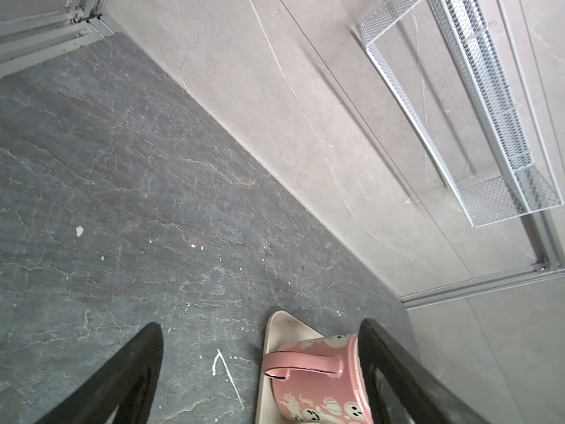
### Given the spot at pixel <39, 167> and the pink mug @ <319, 381>, return the one farther from the camera.
The farther one is the pink mug @ <319, 381>.

### I'd like the distance from the camera to the spot at pixel <452, 158>. Report lengths in millimeters.
Looks like 564 mm.

### Kindly provide the distance between the pink mug @ <319, 381> and the spot at pixel <452, 158>. Report lengths in millimeters.
I get 526 mm.

### Please determine how far apart the spot at pixel <47, 332> and the spot at pixel <458, 74> are. Report lengths in millimeters.
Straight line: 653 mm.

### Report the point-to-point distance between the spot at pixel <336, 371> and the spot at pixel <140, 341>. Report lengths in millimeters.
Around 257 mm, point to point.

### Guess how far the spot at pixel <22, 336> is from the lens. Report lengths in millimeters.
It's roughly 169 mm from the lens.

### Tell me which of the spot at pixel <458, 74> and the spot at pixel <47, 332> sits nearer to the lens.
The spot at pixel <47, 332> is nearer.

### When you look at this photo, can you tell me which of the two, the spot at pixel <140, 341> or the spot at pixel <336, 371>, is positioned farther away from the camera that took it?
The spot at pixel <336, 371> sits farther back.

